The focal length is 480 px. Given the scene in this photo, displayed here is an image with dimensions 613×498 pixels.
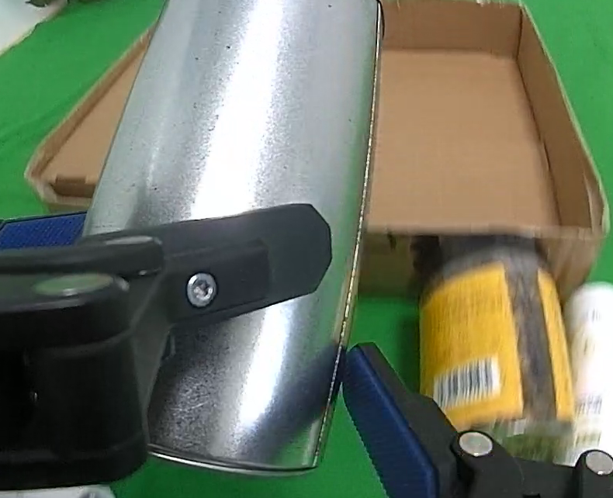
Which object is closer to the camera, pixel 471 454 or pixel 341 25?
pixel 471 454

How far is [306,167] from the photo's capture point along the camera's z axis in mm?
126

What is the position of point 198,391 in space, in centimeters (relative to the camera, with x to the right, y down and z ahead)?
(-2.4, 3.3, 10.6)

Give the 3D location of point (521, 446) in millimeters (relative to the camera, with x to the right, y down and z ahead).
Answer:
(98, 84, 182)

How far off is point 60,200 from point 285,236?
0.296 m

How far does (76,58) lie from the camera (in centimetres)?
71.1

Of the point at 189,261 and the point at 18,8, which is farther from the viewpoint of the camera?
the point at 18,8

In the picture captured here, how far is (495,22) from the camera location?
480mm

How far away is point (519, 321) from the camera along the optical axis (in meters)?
0.207

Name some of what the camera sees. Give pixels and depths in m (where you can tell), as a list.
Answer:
- white bottle (596,357)
- yellow-labelled jar (493,334): 0.206 m
- can (254,109): 0.123 m

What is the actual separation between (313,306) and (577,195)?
0.841 ft

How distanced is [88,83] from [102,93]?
0.791ft

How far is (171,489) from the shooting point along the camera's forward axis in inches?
9.95

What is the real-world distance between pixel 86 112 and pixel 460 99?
37.6 centimetres

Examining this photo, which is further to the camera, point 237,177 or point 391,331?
point 391,331

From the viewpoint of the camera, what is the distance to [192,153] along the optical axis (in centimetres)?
11.9

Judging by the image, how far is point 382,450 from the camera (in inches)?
4.11

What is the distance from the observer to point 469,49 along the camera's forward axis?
515mm
